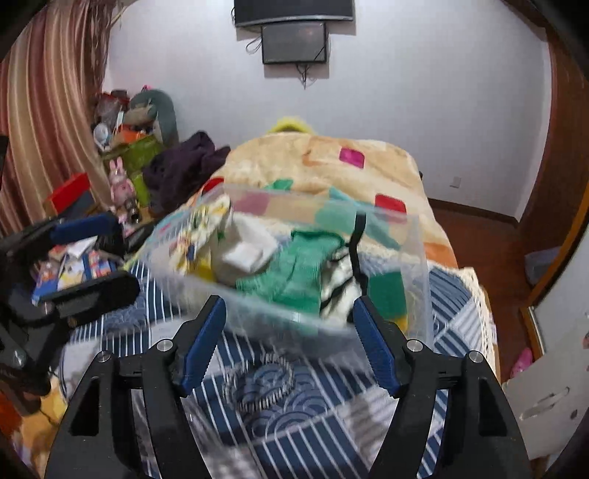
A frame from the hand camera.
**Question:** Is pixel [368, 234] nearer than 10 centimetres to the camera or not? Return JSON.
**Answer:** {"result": false}

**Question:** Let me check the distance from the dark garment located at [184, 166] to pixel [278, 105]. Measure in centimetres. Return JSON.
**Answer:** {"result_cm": 94.6}

